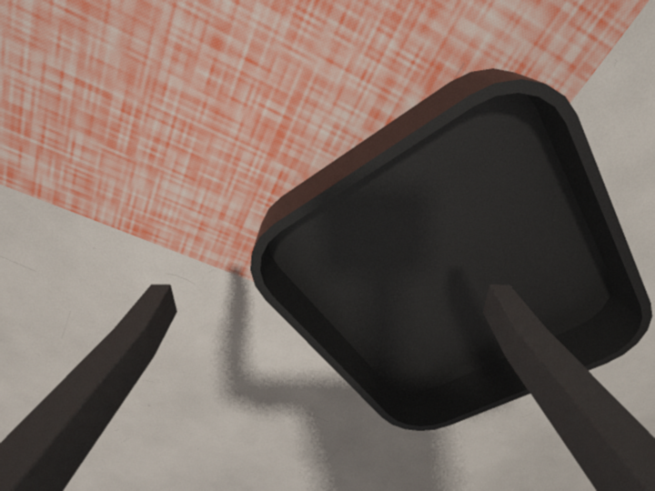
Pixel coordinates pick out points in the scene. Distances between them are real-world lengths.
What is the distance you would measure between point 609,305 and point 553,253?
0.04 meters

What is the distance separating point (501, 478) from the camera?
0.885ft

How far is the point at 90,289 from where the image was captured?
193 millimetres

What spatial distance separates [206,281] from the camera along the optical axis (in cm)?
19.0

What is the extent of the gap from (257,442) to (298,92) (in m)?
0.21

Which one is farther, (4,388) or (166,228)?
(4,388)

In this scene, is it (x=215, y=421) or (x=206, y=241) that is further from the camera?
(x=215, y=421)

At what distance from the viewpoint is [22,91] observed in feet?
0.47

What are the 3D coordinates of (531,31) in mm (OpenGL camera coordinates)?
(67, 71, -133)

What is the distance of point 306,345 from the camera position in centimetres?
21.0

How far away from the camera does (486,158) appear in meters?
0.15

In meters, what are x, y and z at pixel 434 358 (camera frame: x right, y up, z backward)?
(0.055, -0.058, -0.206)

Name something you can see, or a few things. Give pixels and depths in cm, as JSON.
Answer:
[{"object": "tray", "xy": [444, 245], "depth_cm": 17.2}]

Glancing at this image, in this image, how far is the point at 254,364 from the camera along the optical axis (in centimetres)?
21.7

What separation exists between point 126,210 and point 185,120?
0.159 feet

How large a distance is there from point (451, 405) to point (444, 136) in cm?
13.4

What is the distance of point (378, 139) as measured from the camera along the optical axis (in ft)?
0.47

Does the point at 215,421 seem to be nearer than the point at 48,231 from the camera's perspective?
No
